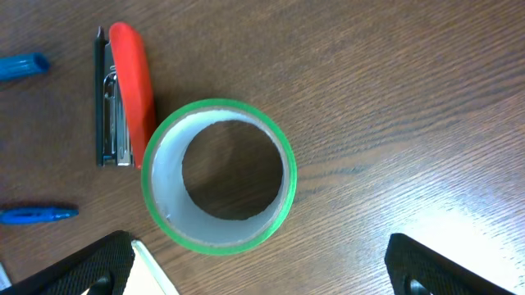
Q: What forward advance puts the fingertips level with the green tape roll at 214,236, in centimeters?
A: 5.4 cm from the fingertips.
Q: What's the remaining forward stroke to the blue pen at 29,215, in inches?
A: Estimated 3.4 in.
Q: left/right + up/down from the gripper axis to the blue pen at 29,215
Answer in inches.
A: It's 6.9 in to the left and 2.4 in down.
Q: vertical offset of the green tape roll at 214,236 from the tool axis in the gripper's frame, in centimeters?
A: It's 4.7 cm down.
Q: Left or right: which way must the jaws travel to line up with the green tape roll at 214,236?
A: That's left.
